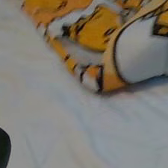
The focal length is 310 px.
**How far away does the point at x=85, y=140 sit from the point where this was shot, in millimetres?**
~350 millimetres

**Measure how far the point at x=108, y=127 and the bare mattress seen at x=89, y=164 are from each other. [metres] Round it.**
~0.06 metres

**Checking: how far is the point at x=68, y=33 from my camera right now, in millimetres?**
~528 millimetres

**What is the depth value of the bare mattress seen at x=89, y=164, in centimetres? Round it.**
~32 centimetres

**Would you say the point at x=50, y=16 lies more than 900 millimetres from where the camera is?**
Nope

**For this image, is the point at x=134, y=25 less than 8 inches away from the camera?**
Nope

